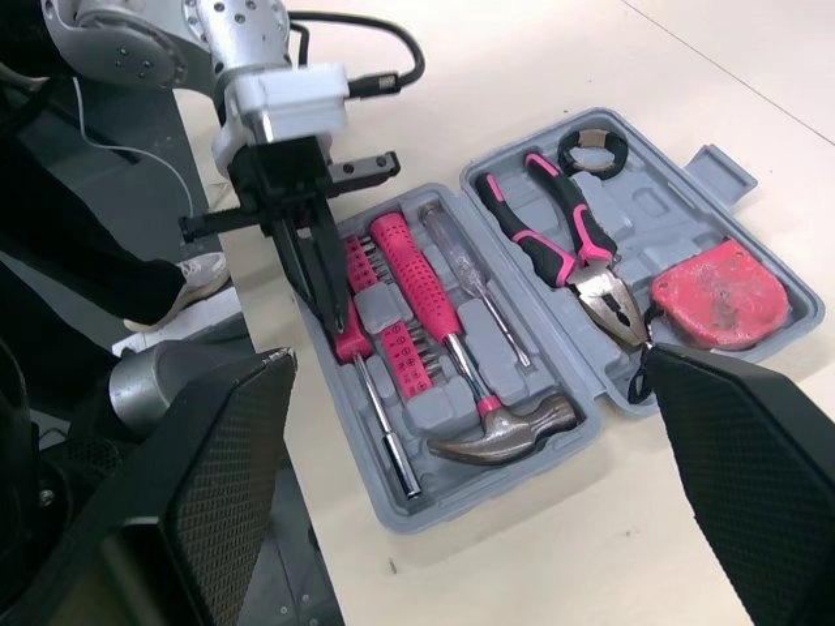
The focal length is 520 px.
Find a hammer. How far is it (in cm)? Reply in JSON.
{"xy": [512, 436], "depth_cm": 25.1}
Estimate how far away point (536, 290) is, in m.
0.288
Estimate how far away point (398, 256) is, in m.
0.317
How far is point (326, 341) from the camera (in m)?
0.294
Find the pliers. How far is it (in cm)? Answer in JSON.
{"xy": [604, 294], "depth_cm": 28.1}
